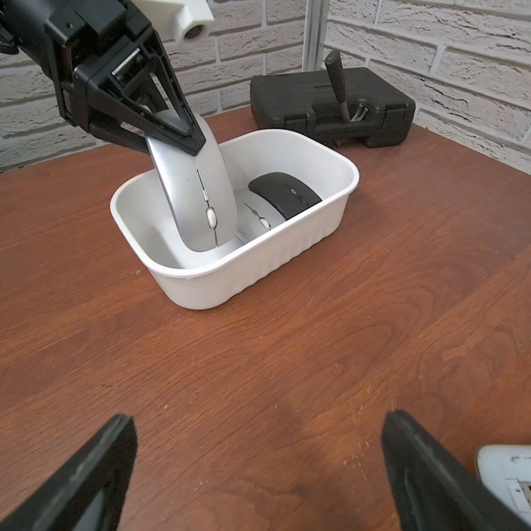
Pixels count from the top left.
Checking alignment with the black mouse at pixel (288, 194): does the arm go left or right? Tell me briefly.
Right, that's it.

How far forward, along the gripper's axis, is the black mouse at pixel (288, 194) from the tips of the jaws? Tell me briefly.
Around 0.293 m forward.

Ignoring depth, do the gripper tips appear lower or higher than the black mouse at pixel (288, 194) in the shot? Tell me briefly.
The gripper tips are lower in the shot.

